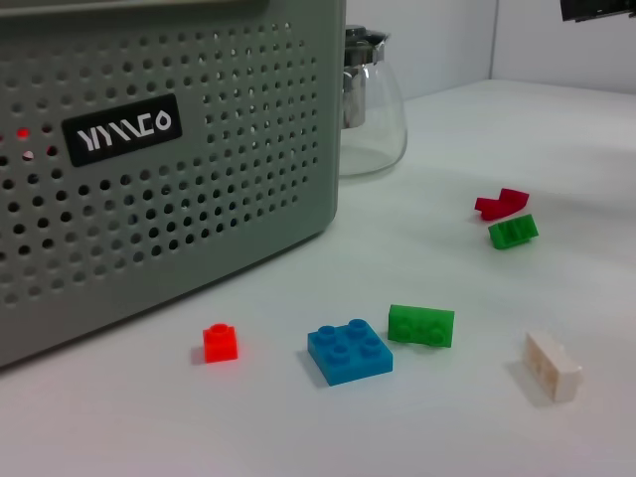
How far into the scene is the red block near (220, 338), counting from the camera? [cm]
29.4 cm.

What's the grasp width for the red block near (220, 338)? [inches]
0.6 in.

